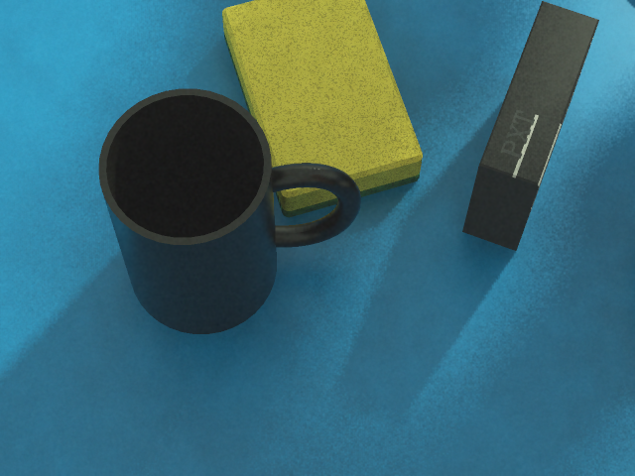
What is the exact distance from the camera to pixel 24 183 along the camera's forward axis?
688mm

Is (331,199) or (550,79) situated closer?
(550,79)

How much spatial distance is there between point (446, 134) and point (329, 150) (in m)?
0.06

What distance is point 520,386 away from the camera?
2.141 ft

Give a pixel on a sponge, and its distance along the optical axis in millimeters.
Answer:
(322,93), 679 millimeters

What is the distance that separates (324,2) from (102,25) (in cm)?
11.1

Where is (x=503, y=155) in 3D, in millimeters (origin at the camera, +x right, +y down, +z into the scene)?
(77, -34, 614)

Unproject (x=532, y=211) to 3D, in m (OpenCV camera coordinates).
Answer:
(0.099, -0.012, 0.684)

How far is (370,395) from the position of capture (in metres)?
0.65

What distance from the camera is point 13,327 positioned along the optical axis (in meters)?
0.66

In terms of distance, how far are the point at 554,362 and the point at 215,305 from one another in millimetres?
153

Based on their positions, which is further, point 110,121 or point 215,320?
point 110,121

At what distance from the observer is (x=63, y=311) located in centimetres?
66.5

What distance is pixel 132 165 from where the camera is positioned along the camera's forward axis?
61.6cm

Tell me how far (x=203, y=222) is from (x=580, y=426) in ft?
0.63

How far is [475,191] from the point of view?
2.089 ft

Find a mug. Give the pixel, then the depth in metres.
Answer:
(200, 189), 0.672 metres

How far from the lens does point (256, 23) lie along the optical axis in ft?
2.27
